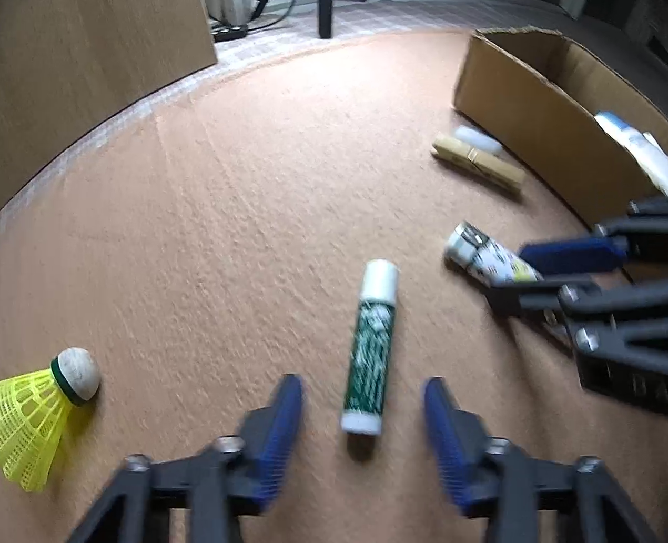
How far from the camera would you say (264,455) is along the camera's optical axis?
0.072 metres

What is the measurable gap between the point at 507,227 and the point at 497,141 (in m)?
0.077

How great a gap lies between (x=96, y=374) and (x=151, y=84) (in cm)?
26.1

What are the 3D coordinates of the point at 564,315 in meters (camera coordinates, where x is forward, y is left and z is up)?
(0.093, -0.080, -0.014)

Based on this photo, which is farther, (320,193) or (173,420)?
(320,193)

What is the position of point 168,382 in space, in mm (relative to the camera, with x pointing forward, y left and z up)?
(127, 75, -48)

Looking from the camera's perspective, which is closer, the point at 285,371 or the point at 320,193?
the point at 285,371

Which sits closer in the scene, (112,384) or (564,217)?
(112,384)

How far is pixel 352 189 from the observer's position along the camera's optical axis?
16.8cm

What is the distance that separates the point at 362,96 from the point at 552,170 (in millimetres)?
138

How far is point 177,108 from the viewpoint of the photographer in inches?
8.57

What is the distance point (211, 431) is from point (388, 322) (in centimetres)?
8.6

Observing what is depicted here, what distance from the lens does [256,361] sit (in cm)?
13.0

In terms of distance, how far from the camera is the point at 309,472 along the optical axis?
109 mm

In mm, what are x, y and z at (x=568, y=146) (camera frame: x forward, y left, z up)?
(141, -131, 75)

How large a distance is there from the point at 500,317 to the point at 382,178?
95mm

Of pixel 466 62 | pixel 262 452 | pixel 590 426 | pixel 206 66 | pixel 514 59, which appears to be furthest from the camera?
pixel 206 66

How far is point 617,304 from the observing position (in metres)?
0.069

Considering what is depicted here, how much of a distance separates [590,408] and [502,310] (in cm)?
7.1

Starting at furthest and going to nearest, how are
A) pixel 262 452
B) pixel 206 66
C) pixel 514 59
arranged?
pixel 206 66, pixel 514 59, pixel 262 452

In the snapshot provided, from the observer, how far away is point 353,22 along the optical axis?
0.293 m

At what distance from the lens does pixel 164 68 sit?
23.3 centimetres

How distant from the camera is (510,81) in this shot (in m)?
0.152
